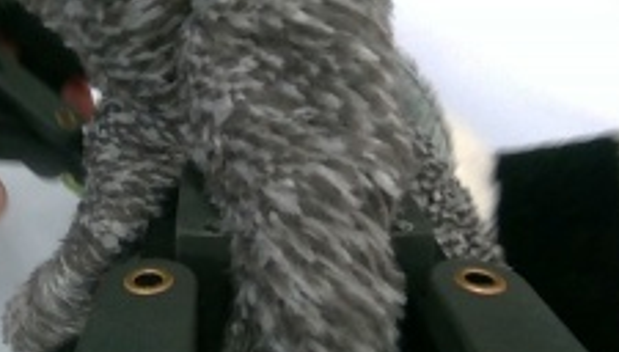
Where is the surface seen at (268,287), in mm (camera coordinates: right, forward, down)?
(-5, 73, 13)

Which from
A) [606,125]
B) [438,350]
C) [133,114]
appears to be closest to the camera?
[438,350]

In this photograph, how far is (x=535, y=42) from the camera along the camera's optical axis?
1.066 ft

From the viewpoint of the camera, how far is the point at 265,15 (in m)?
0.079

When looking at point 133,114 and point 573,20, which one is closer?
point 133,114

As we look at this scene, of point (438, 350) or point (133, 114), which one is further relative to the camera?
point (133, 114)

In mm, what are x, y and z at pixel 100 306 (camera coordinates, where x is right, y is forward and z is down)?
(-24, 67, 15)

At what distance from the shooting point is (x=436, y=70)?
32.4cm

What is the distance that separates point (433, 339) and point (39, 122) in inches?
4.21

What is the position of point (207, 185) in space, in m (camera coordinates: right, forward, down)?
(-0.015, 0.084, 0.001)

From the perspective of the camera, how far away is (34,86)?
0.142 meters

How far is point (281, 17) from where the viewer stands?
0.079 m

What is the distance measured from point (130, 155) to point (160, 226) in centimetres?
1.3

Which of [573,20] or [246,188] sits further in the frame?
[573,20]

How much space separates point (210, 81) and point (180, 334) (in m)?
0.035

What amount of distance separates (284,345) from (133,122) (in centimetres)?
4.3

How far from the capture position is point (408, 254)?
0.267 ft

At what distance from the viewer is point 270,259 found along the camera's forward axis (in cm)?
7.3

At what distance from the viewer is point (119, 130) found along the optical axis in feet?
0.306

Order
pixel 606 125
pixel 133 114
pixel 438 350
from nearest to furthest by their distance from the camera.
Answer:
pixel 438 350 < pixel 133 114 < pixel 606 125

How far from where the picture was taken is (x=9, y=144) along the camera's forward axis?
0.141 meters

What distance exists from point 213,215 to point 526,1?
1.012 feet
